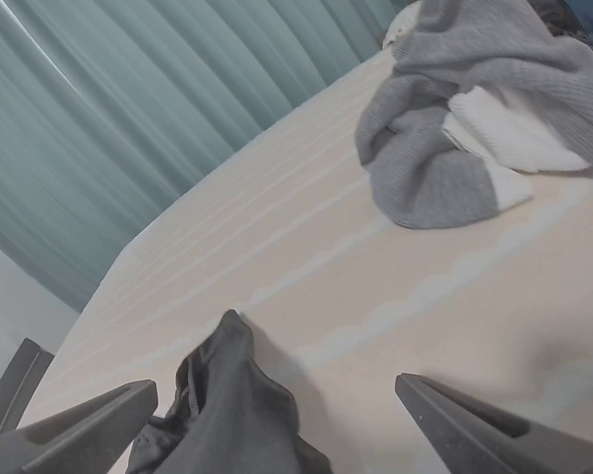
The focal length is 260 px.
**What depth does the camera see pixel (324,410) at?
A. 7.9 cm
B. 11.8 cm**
B

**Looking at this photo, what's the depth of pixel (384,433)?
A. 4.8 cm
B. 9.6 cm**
B

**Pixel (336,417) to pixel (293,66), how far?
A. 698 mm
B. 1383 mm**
B

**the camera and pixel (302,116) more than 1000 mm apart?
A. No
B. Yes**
A

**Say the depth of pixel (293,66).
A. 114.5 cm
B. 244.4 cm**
A

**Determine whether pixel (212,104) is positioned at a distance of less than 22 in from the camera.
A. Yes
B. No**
B

